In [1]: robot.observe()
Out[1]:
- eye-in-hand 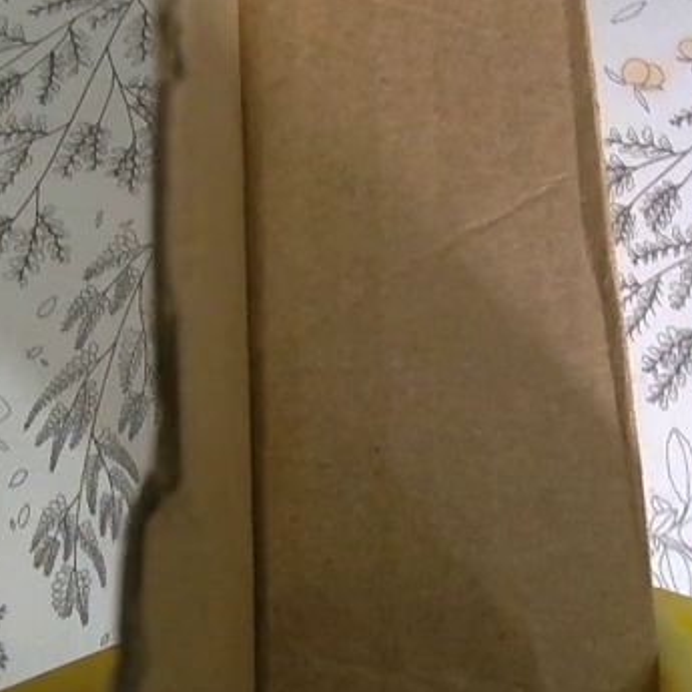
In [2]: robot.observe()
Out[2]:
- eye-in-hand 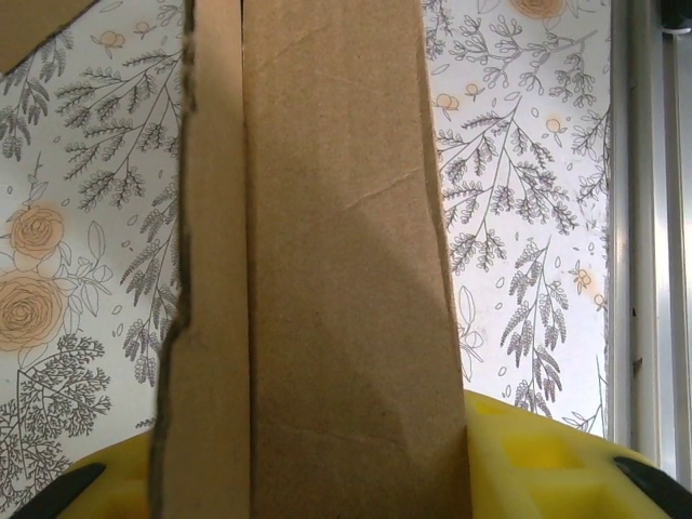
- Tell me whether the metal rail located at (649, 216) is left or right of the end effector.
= right
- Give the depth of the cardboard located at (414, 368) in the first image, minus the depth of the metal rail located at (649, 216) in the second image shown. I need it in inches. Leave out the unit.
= -7
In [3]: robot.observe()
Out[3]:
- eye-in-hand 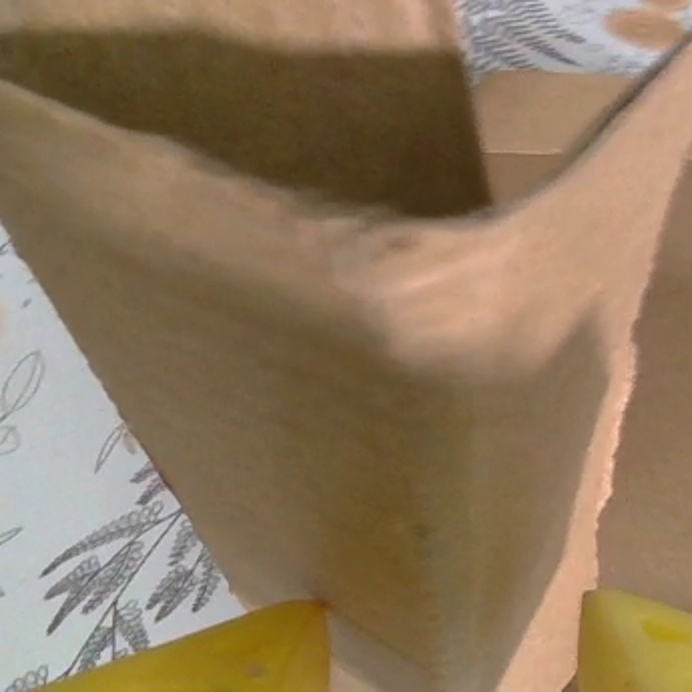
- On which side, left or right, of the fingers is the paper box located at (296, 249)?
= left
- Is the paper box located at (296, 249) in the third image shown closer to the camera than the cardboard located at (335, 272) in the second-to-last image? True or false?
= true
